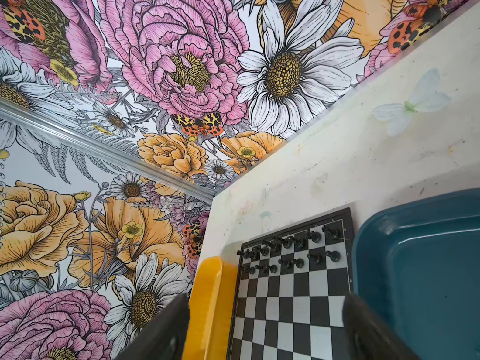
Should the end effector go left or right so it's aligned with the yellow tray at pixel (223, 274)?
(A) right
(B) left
(B) left
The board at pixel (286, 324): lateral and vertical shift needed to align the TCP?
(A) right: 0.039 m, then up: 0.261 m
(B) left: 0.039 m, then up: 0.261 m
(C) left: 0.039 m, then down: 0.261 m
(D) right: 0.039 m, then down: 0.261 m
(D) right: 0.039 m, then down: 0.261 m
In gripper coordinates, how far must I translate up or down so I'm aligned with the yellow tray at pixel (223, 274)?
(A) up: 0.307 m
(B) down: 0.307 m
(B) down: 0.307 m
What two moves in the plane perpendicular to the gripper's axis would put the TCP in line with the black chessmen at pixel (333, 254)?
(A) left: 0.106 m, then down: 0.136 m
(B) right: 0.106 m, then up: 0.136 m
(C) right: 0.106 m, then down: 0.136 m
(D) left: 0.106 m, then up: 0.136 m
(C) right: 0.106 m, then down: 0.136 m
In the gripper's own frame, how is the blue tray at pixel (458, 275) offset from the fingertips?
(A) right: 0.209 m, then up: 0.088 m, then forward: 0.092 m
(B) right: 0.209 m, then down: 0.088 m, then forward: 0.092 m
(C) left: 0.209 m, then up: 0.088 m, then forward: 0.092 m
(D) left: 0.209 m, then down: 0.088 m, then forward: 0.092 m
(B) right: 0.209 m, then down: 0.088 m, then forward: 0.092 m
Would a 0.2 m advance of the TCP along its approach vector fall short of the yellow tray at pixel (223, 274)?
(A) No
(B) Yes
(B) Yes
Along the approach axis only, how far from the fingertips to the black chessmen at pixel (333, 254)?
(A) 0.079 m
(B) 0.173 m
(B) 0.173 m
